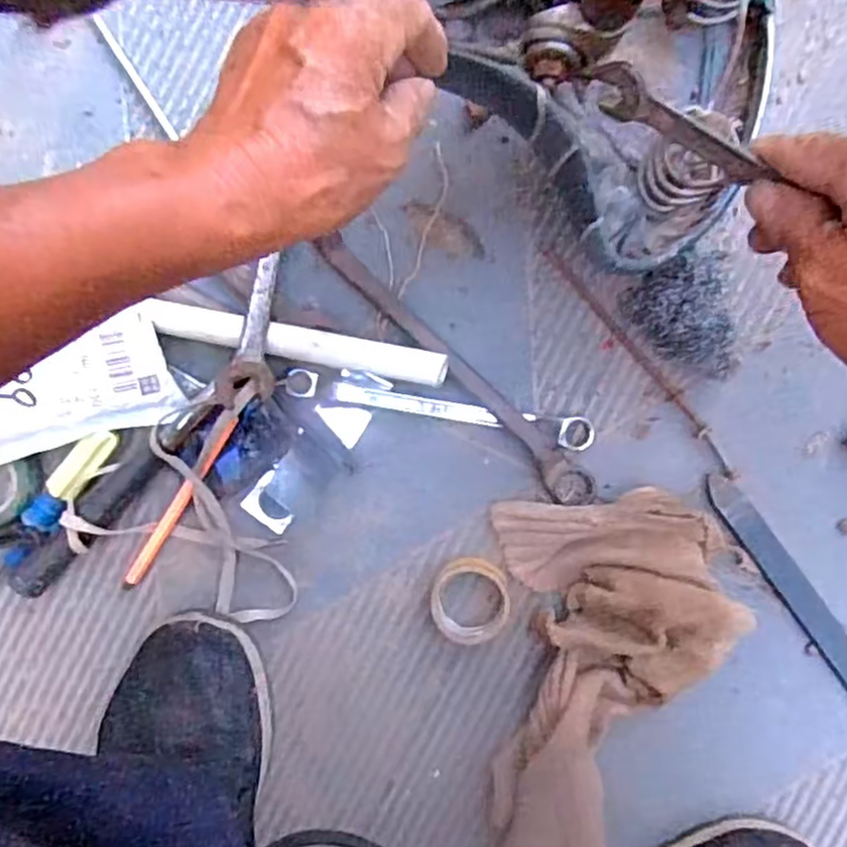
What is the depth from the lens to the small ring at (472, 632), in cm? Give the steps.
Edge pixels: (470, 556), (470, 646)
Real size parallel to the image plane ≈ 5.7 cm
Apparent size = 646 − 556 = 90 px
Focal length ≈ 710 px
Distance = focal length × real size ÷ apparent size = 710 × 5.7 ÷ 90 = 45.0 cm
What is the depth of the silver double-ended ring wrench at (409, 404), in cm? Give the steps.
Edge pixels: (282, 377), (594, 437)
Real size parallel to the image plane ≈ 20.4 cm
Apparent size = √((594 − 282)² + (437 − 377)²) = 318 px
Distance = focal length × real size ÷ apparent size = 710 × 20.4 ÷ 318 = 45.5 cm
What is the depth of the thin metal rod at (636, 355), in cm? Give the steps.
Edge pixels: (549, 247), (736, 475)
Real size parallel to the image plane ≈ 18.8 cm
Apparent size = √((736 − 549)² + (475 − 247)²) = 295 px
Distance = focal length × real size ÷ apparent size = 710 × 18.8 ÷ 295 = 45.2 cm
